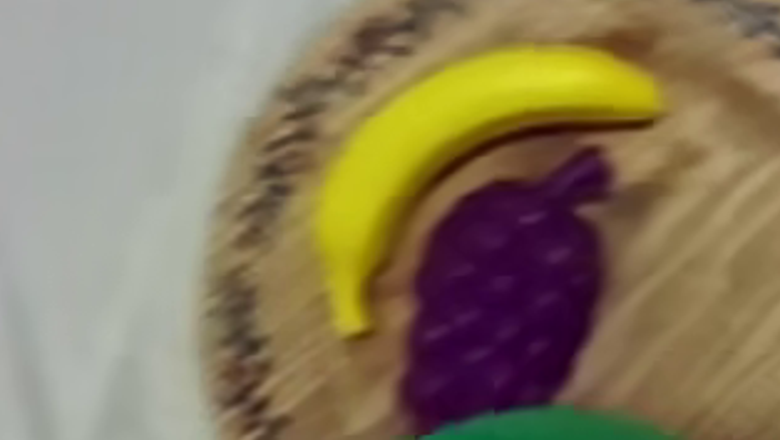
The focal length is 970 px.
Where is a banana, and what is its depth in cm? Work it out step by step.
Location: (537, 83)
Edge pixels: (321, 257), (600, 50)
Size in the image = sqrt((600 - 321)**2 + (257 - 50)**2) = 347 px
Real size ~ 13.6 cm
Distance = focal length * real size / size in the image = 970 * 13.6 / 347 = 38.0 cm
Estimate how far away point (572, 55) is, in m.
0.350
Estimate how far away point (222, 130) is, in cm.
41.3
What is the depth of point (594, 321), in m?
0.380
